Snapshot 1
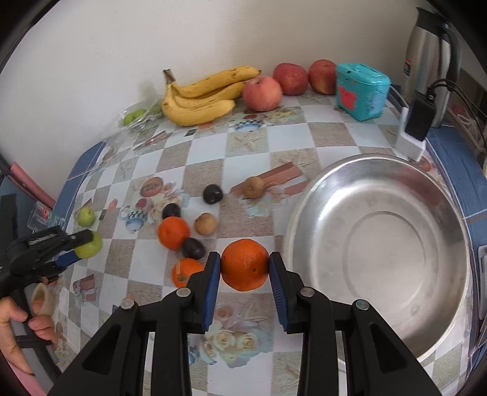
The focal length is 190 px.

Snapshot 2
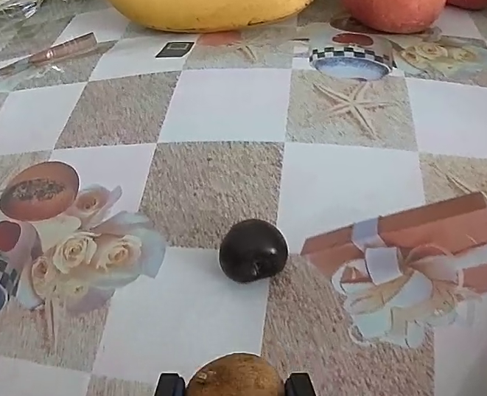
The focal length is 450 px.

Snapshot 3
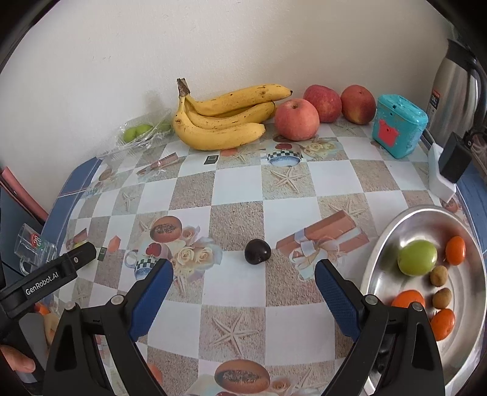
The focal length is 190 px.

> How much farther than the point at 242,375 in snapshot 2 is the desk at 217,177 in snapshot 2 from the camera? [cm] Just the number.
11.0
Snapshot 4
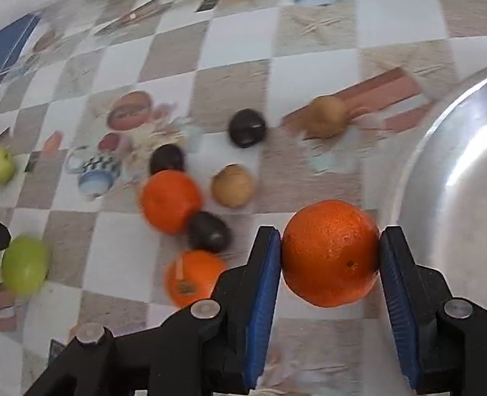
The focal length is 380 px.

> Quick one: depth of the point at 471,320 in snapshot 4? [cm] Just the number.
6.5
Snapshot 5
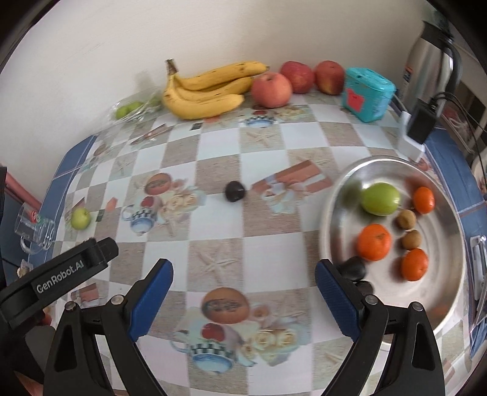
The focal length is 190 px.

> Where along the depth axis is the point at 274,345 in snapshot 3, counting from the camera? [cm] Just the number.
13.9
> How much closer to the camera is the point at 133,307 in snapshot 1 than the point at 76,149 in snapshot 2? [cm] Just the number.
18.5
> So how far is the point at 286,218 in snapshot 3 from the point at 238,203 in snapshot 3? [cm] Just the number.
6.2
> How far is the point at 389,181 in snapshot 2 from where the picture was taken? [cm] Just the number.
20.2
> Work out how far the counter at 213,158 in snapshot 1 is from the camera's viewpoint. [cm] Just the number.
27.6
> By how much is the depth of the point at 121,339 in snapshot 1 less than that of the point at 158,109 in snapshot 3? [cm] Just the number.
33.1
